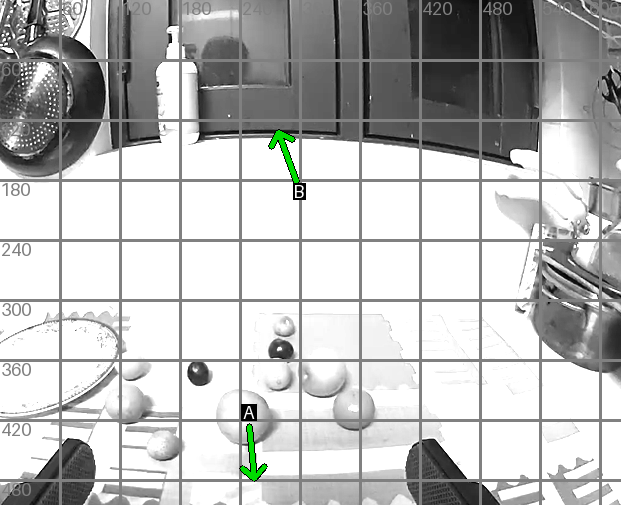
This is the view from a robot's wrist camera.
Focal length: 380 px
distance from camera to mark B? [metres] It's roughly 0.580 meters from the lens.
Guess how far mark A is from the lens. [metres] 0.265 meters, roughly.
